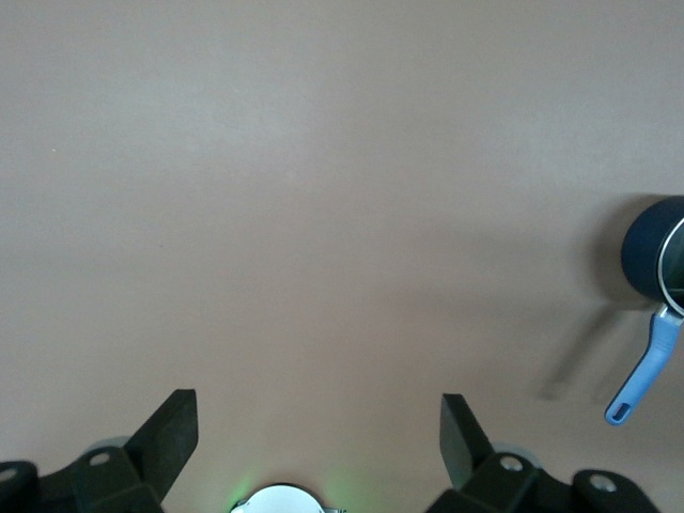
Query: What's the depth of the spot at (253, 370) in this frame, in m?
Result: 0.670
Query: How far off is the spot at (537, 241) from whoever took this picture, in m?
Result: 0.614
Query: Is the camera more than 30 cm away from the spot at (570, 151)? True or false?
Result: true
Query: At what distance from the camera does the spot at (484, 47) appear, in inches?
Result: 22.1
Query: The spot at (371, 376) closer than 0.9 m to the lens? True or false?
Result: true
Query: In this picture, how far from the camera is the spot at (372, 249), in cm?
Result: 62.3
